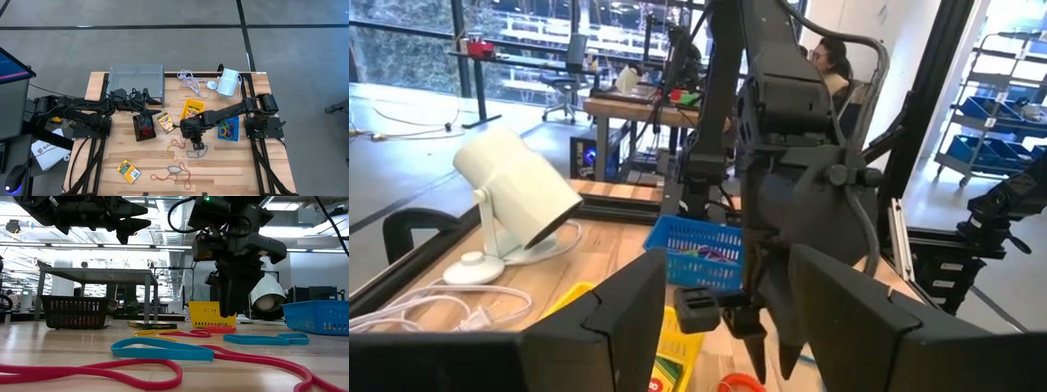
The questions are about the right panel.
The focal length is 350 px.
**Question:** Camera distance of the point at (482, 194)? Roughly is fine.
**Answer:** 443 mm

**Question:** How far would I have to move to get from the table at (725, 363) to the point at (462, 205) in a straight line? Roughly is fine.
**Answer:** 2568 mm

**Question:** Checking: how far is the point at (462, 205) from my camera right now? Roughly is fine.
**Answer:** 2366 mm

